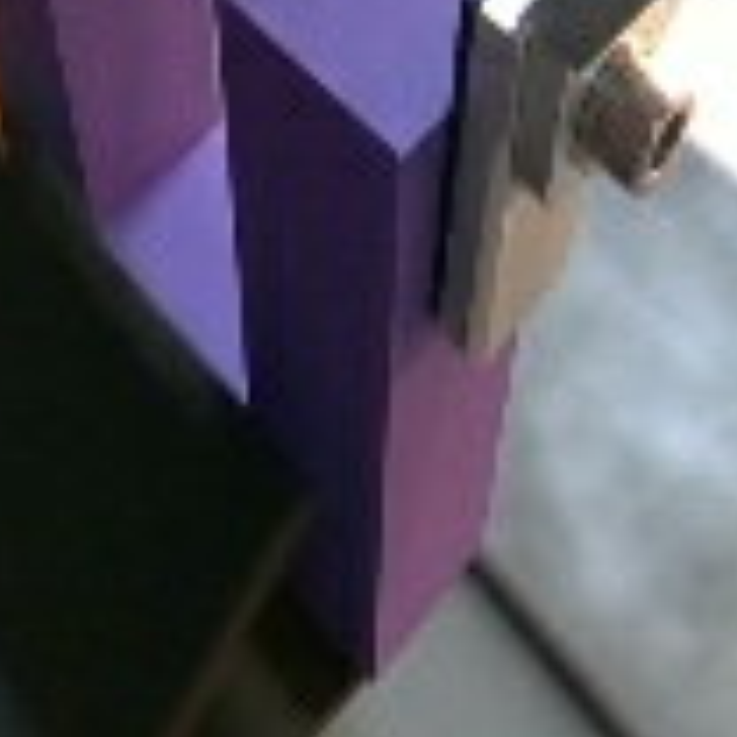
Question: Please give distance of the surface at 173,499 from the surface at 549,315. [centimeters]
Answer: ~29.6 centimeters

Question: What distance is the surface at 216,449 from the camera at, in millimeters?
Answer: ~154 millimeters

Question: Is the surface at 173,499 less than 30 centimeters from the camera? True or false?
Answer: true

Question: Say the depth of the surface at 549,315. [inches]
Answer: ~17.1 inches

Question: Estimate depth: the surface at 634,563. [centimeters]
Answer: ~38.6 centimeters

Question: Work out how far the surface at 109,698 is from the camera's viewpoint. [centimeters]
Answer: ~15.9 centimeters

